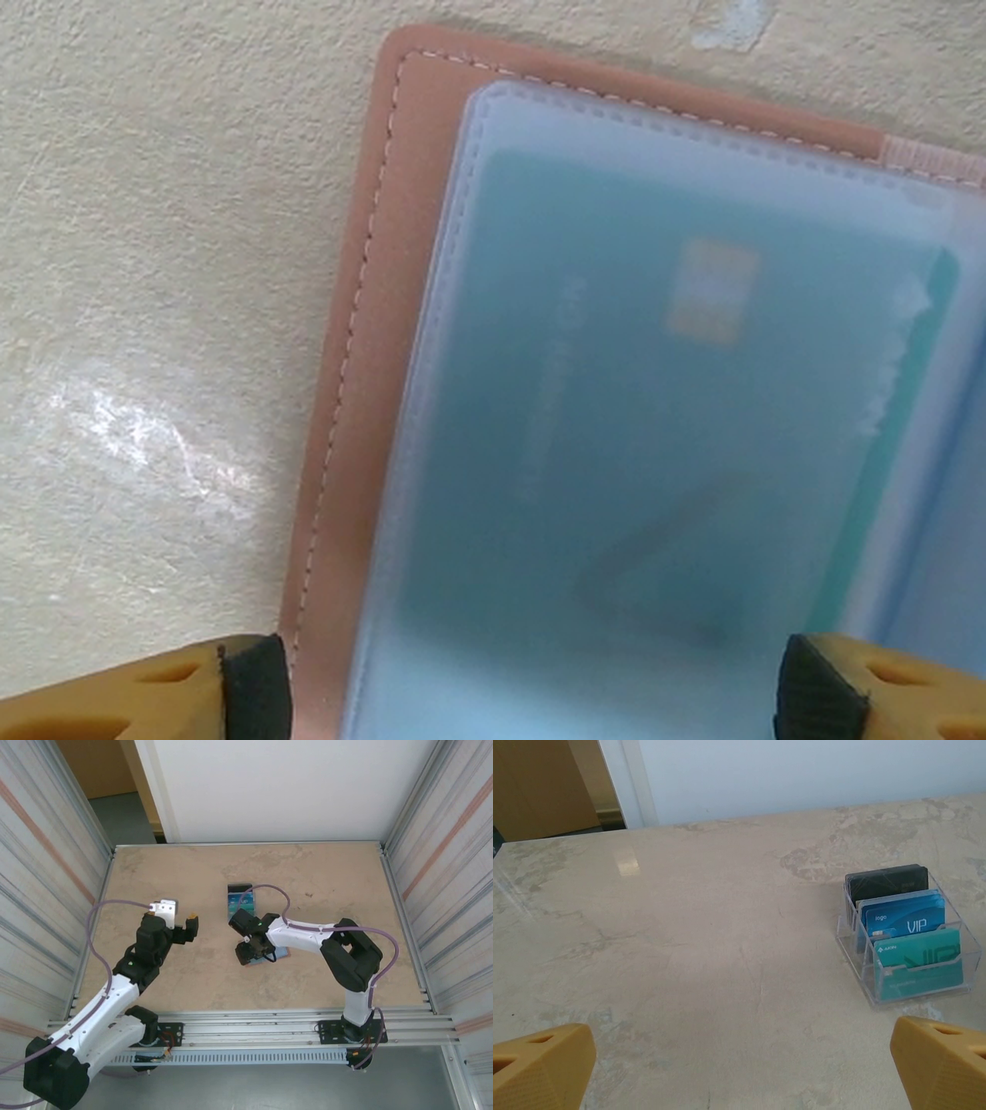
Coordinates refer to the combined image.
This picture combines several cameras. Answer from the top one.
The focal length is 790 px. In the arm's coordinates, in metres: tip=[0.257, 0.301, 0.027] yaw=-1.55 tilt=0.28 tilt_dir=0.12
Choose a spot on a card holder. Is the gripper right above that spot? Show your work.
Card holder: at (355, 352)
Spot straight below the gripper: (533, 644)
Offset right in the picture ≈ -0.022 m
Offset up in the picture ≈ 0.036 m
Picture right, in the arm's axes = (cos(yaw), sin(yaw)) = (cos(-1.55), sin(-1.55)) = (0.021, -1.000)
Picture up, in the arm's axes = (-sin(yaw), cos(yaw)) = (1.000, 0.021)
Move = offset right × picture right + offset up × picture up = -0.022 × (0.021, -1.000) + 0.036 × (1.000, 0.021) = (0.036, 0.023) m
Target = tip + move = (0.257, 0.301) + (0.036, 0.023) = (0.293, 0.324) m
Distance to move = √(0.036² + 0.023²) = 0.043 m
Lined up (within 0.02 m)? 0.043 ≥ 0.02, so no
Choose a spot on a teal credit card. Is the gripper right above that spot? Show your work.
Teal credit card: at (671, 453)
Spot straight below the gripper: (533, 644)
Offset right in the picture ≈ 0.017 m
Offset up in the picture ≈ 0.026 m
Picture right, in the arm's axes = (cos(yaw), sin(yaw)) = (cos(-1.55), sin(-1.55)) = (0.021, -1.000)
Picture up, in the arm's axes = (-sin(yaw), cos(yaw)) = (1.000, 0.021)
Move = offset right × picture right + offset up × picture up = 0.017 × (0.021, -1.000) + 0.026 × (1.000, 0.021) = (0.026, -0.016) m
Target = tip + move = (0.257, 0.301) + (0.026, -0.016) = (0.283, 0.285) m
Distance to move = √(0.026² + (-0.016)²) = 0.031 m
Lined up (within 0.02 m)? 0.031 ≥ 0.02, so no
